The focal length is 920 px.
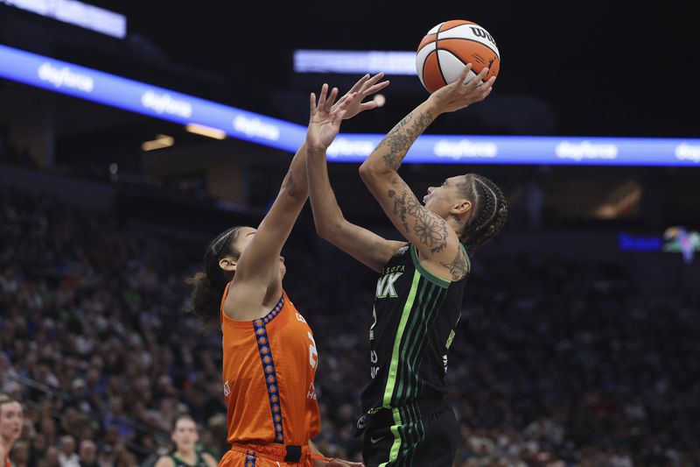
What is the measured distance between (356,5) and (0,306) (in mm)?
16149

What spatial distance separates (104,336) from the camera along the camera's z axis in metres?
14.7

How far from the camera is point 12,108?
22.0 meters

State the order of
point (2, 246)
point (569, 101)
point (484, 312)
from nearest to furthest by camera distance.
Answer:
point (2, 246)
point (484, 312)
point (569, 101)

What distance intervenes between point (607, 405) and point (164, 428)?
11553 mm

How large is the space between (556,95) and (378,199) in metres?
26.8

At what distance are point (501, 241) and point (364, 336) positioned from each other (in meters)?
7.61

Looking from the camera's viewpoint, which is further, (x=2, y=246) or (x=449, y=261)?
(x=2, y=246)

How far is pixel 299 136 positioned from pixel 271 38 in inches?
207

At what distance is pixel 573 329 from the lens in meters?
24.0

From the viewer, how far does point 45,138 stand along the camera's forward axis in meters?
22.0

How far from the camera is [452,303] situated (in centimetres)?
363

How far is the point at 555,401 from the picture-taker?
65.6 feet

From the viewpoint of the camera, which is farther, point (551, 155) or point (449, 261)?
point (551, 155)

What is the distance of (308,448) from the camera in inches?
153

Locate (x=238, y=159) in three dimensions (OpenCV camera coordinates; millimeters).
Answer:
(-3345, -2230, 27609)

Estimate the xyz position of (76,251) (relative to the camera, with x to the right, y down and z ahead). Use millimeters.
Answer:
(-5187, 349, 17469)

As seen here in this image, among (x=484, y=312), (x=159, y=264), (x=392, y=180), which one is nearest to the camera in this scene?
(x=392, y=180)

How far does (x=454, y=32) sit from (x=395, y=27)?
24.7m

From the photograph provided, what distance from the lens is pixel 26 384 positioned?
11094 mm

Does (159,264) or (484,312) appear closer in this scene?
(159,264)

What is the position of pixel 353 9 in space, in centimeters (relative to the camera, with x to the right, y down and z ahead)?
(12, -656, 2697)

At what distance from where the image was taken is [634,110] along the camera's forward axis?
29.1 m
